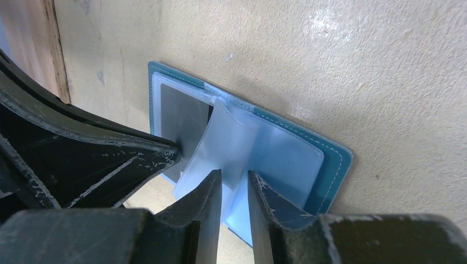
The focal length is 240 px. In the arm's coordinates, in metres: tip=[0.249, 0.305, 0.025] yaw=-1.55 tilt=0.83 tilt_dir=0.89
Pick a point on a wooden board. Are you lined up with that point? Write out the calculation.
Wooden board: at (28, 16)
Where the gripper would land if lowered straight down: (236, 177)
Offset right in the picture ≈ -0.352 m
Offset up in the picture ≈ 0.125 m
Picture right, in the arm's axes = (cos(yaw), sin(yaw)) = (cos(-1.55), sin(-1.55)) = (0.021, -1.000)
Picture up, in the arm's axes = (-sin(yaw), cos(yaw)) = (1.000, 0.021)
Move = offset right × picture right + offset up × picture up = -0.352 × (0.021, -1.000) + 0.125 × (1.000, 0.021) = (0.118, 0.355) m
Target = tip + move = (0.249, 0.305) + (0.118, 0.355) = (0.367, 0.660) m
Length of the move = √(0.118² + 0.355²) = 0.374 m
Lined up (within 0.02 m)? 0.374 ≥ 0.02, so no
